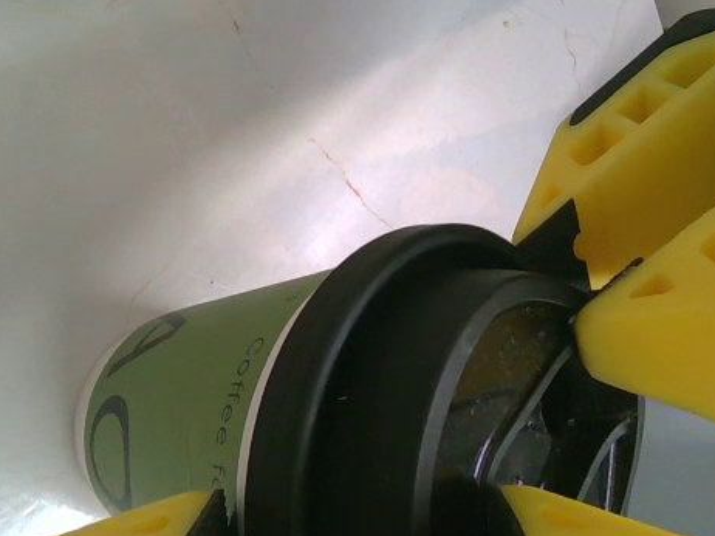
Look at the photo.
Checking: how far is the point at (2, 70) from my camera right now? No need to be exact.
16 cm.
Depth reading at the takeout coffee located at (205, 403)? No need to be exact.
11 cm.
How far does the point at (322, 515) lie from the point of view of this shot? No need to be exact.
8 cm.
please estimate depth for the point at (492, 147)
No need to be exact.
33 cm.
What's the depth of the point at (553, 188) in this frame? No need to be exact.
13 cm.
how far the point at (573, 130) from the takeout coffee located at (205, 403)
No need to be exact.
10 cm.
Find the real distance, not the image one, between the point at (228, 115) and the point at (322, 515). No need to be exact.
15 cm.
